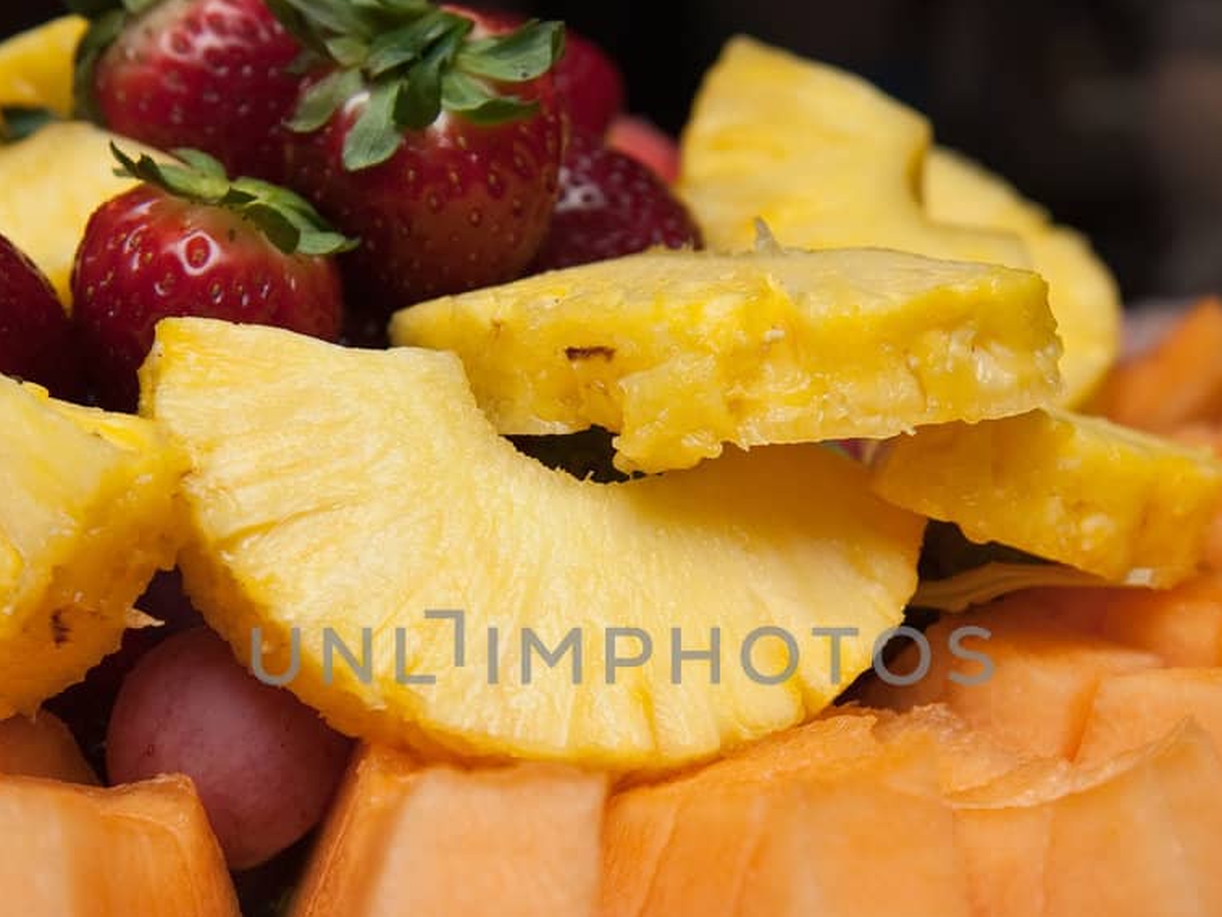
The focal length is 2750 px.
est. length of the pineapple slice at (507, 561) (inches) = 3.5
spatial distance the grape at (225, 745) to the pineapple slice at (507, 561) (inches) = 1.6
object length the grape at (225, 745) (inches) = 1.1
